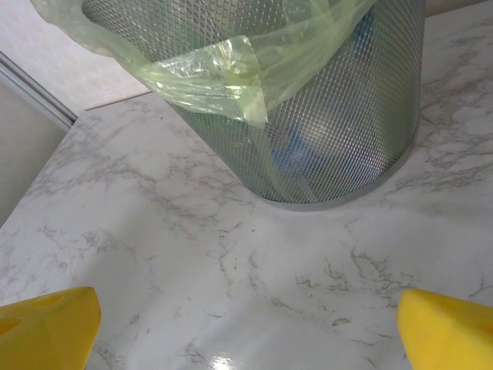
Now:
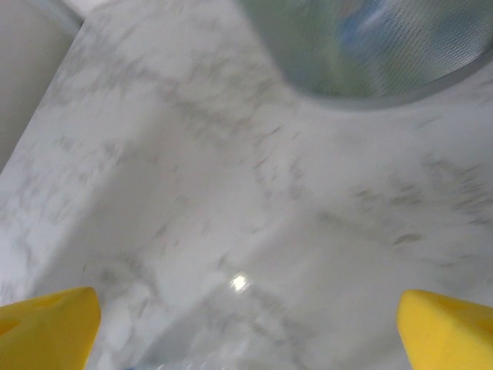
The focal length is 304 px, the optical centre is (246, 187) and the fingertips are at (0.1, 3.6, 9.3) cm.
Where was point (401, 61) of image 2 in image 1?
[325, 179]
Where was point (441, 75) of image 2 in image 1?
[357, 187]
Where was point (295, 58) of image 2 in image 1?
[246, 175]
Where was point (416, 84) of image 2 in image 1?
[340, 194]
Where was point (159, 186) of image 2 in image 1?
[135, 275]
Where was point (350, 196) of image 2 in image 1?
[295, 284]
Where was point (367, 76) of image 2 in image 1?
[301, 189]
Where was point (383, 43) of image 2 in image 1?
[308, 168]
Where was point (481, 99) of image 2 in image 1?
[388, 205]
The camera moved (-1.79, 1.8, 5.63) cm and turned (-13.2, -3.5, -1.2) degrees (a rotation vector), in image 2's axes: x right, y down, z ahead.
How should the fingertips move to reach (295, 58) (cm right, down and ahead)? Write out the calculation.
Match in image 1: (246, 175)
Lens distortion: small
With the camera's turn undone = (246, 175) rotated by (13.2, 3.5, 1.2) degrees = (266, 103)
Shift in y = 103 - 58 = 45 px
Pixels from centre = 103 - 187 = -84 px
Depth = (focal length × move down - pixels from centre × move ahead) / shift = (304 × 1.8 - (-84) × 5.63) / 45 = (547.2 - (-472.92)) / 45 = 1020.12 / 45 = 22.7 cm
Right of the camera = (x - centre x) × depth / focal length = (295 - 246) × 22.7 / 304 = 3.7 cm
Down from the camera = (y - centre y) × depth / focal length = (58 - 187) × 22.7 / 304 = -9.6 cm
Offset = (right, down, depth) - fingertips = (3.7, -9.6, 22.7) - (0.1, 3.6, 9.3) = (3.6, -13.2, 13.4) cm
If I closed now, would that point be between the fingertips? no
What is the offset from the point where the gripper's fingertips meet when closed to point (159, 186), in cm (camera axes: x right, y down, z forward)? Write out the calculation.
Match in image 1: (135, 275)
Lens distortion: small
With the camera's turn undone = (135, 275) rotated by (13.2, 3.5, 1.2) degrees = (158, 200)
Shift in y = 200 - 186 = 14 px
Pixels from centre = 200 - 187 = 13 px
Depth = (focal length × move down - pixels from centre × move ahead) / shift = (304 × 1.8 - 13 × 5.63) / 14 = (547.2 - 73.19) / 14 = 474.01 / 14 = 33.9 cm
Right of the camera = (x - centre x) × depth / focal length = (159 - 246) × 33.9 / 304 = -9.7 cm
Down from the camera = (y - centre y) × depth / focal length = (186 - 187) × 33.9 / 304 = -0.1 cm
Offset = (right, down, depth) - fingertips = (-9.7, -0.1, 33.9) - (0.1, 3.6, 9.3) = (-9.8, -3.7, 24.6) cm
If I closed now, would that point be between the fingertips? no
